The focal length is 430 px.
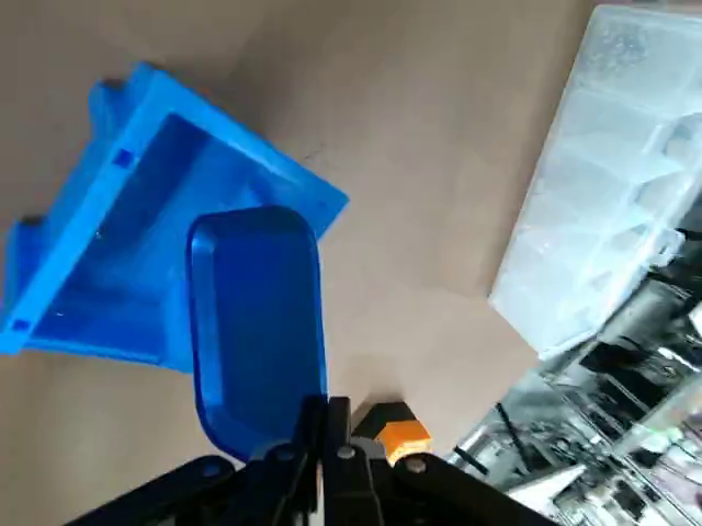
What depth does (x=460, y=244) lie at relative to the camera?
1.465 feet

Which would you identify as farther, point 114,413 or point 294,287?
point 114,413

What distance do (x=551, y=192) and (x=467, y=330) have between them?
22.7cm

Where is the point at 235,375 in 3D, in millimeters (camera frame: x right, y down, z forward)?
(-48, 45, 173)

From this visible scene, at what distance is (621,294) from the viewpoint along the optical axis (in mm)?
496

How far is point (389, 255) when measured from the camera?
15.72 inches

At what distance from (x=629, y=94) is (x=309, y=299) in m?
0.33

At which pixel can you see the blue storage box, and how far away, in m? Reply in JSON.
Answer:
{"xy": [120, 253], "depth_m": 0.264}

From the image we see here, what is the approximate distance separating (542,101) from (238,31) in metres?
0.28

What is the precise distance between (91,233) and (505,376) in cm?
73.6

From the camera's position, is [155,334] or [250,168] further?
[155,334]

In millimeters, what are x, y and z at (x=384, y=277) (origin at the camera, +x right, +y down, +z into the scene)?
(31, 13, 416)

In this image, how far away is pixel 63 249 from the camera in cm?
17.1

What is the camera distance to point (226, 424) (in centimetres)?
17.2

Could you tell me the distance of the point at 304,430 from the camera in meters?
0.12

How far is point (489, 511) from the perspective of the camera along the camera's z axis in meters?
0.09

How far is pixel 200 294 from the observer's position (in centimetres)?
17.4
